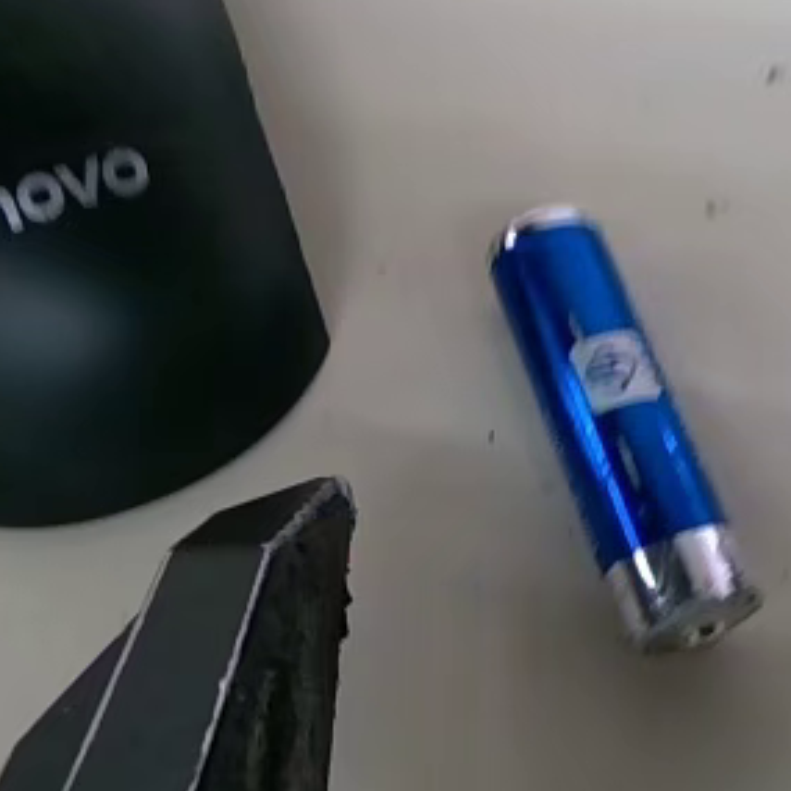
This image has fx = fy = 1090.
| real length of the blue battery at (x=617, y=434) | 51 millimetres |
| width (the blue battery at (x=617, y=434)) | 13 millimetres |
| depth reading for the blue battery at (x=617, y=434) | 111 millimetres |
